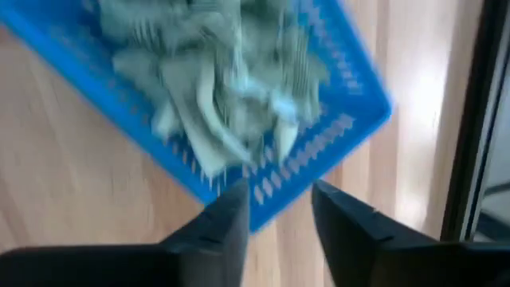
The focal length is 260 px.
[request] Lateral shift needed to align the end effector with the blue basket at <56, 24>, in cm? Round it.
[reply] left 10 centimeters
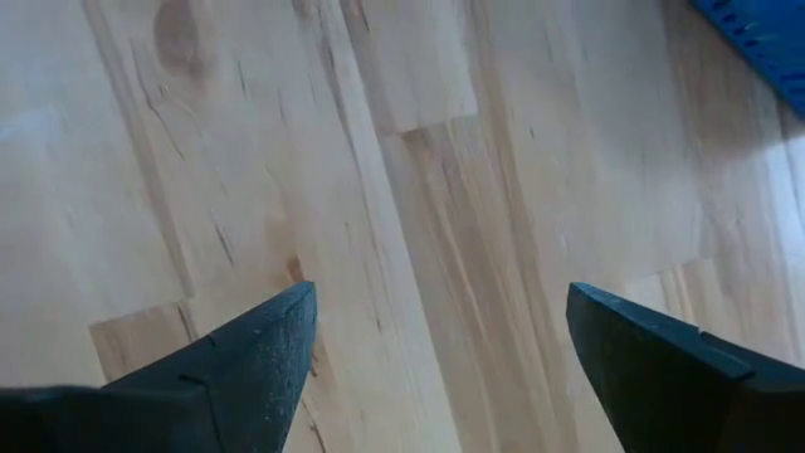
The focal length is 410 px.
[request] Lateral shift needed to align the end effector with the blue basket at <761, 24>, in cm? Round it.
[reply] right 12 centimeters
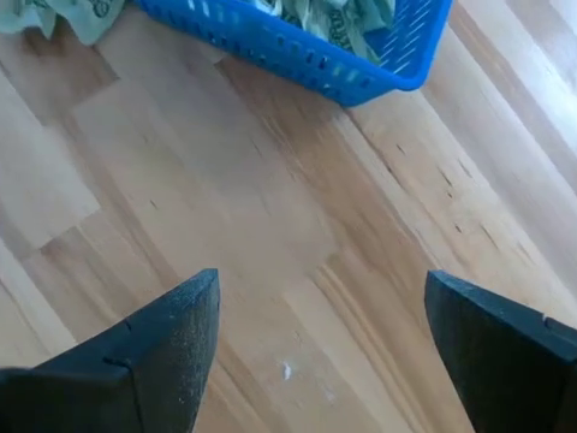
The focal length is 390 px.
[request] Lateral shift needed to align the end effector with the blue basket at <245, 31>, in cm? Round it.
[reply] left 3 centimeters
